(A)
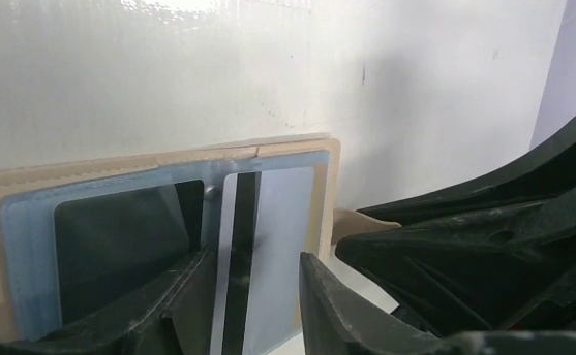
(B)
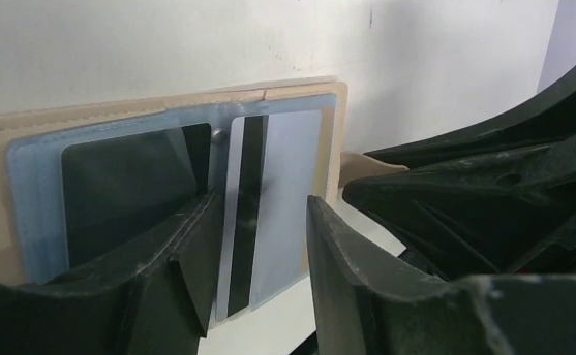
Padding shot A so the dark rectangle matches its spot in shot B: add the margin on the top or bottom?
bottom
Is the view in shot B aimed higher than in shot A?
no
